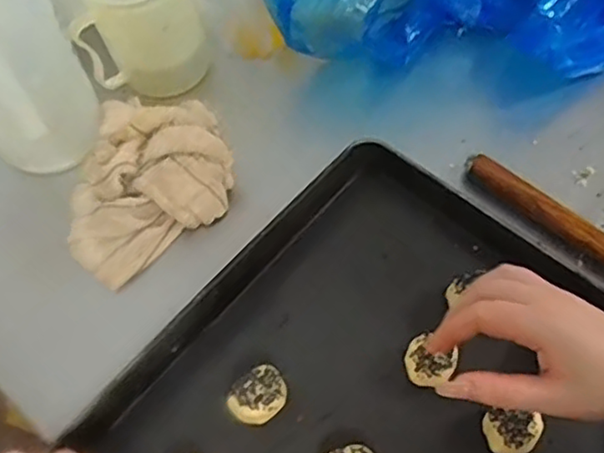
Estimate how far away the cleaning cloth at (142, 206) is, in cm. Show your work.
Endpoints: (116, 99), (116, 291)
Real size ≈ 17.2 cm
Size in pixels = 291 − 99 = 192 px
Focal length ≈ 650 px
Depth = focal length × real size / size in pixels = 650 × 17.2 / 192 = 58.2 cm
